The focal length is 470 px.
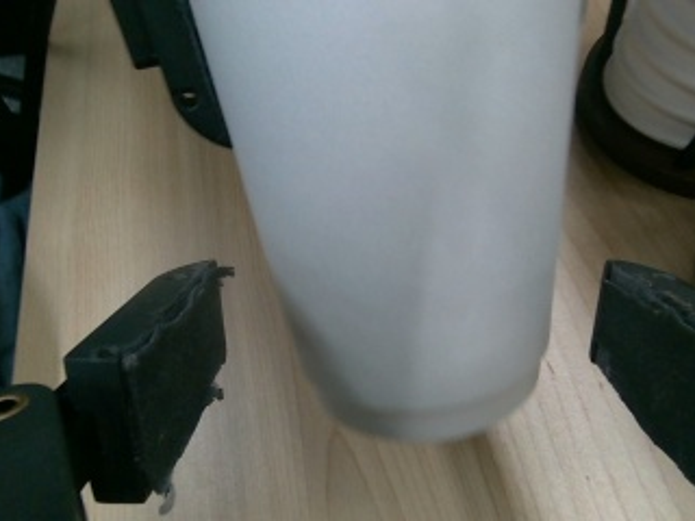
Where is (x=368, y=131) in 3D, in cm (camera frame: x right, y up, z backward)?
(0.4, 2.2, -8.1)

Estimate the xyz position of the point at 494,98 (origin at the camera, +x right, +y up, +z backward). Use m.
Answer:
(0.025, 0.028, -0.079)

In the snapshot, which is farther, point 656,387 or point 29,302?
point 29,302

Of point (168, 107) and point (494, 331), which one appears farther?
point (168, 107)

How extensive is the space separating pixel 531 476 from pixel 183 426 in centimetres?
12.0

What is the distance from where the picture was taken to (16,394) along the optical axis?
0.066 m

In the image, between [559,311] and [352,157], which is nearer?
[352,157]

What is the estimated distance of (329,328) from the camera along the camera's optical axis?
10.6 centimetres

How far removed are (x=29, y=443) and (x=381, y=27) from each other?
0.073 metres

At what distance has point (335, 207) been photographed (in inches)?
3.51

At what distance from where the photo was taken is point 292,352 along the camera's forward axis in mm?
184

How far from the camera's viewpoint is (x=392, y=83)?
3.00 inches

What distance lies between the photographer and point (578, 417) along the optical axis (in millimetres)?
155

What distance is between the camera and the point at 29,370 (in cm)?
20.0

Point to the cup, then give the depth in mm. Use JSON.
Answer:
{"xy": [411, 270], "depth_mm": 93}

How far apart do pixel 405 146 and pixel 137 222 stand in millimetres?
182

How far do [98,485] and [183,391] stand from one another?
0.056 ft

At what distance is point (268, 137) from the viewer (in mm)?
89
